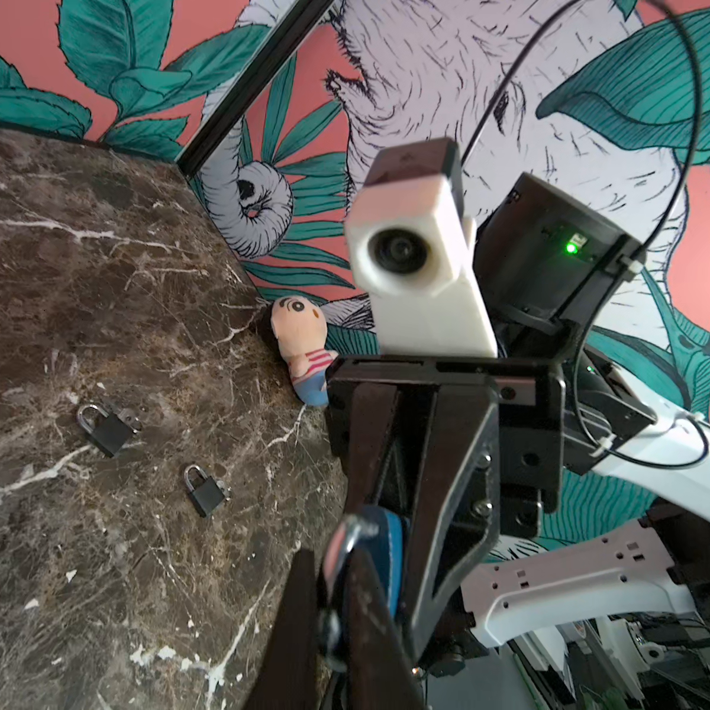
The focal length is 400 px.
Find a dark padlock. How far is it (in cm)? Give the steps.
Location: (206, 494)
Opposite edges: (184, 471), (218, 506)
Span in pixels = √((218 - 184)² + (506 - 471)²) = 49 px
True span ≈ 5.0 cm
Depth = focal length · true span / span in pixels = 400 · 5.0 / 49 = 40.8 cm
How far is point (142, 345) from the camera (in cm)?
47.3
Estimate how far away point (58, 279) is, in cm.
43.1
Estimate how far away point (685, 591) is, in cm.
33.8
